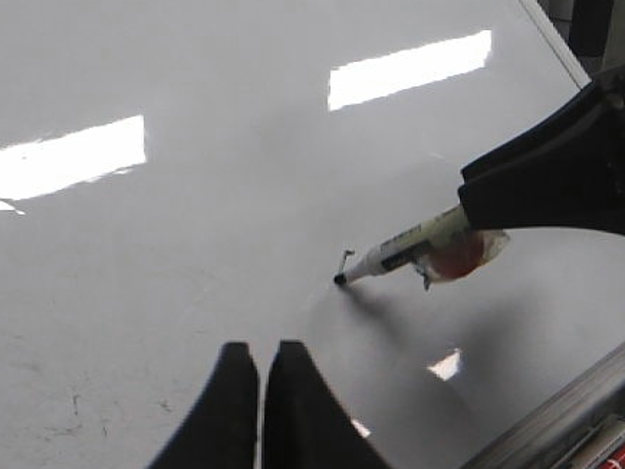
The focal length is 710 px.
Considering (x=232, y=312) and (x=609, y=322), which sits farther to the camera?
(x=609, y=322)

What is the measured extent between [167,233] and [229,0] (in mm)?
167

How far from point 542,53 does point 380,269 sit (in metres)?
0.31

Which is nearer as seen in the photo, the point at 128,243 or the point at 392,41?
the point at 128,243

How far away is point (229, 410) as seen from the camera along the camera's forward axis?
0.09 meters

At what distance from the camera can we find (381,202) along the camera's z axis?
0.42m

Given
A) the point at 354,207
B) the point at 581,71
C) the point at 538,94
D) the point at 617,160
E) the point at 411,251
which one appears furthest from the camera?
the point at 581,71

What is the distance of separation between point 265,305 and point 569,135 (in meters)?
0.16

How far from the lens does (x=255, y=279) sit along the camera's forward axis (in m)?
0.35

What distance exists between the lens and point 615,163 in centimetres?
28.6

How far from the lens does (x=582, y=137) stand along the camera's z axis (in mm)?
289

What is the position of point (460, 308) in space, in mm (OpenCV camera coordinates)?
(85, 42, 419)

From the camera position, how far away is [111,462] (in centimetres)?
27.9

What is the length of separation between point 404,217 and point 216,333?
0.492ft

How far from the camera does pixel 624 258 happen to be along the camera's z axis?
525 millimetres

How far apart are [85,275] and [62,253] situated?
1.4cm

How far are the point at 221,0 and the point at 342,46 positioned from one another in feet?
0.29

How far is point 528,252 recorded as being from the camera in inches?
18.59

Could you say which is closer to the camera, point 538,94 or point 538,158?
point 538,158

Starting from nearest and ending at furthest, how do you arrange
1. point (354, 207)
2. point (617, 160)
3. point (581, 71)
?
point (617, 160)
point (354, 207)
point (581, 71)

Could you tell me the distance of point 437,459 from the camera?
366mm

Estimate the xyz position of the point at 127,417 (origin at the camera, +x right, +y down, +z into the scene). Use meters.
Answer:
(-0.075, 0.074, 0.289)

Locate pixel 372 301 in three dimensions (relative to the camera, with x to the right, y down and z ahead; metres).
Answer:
(0.032, 0.036, 0.385)
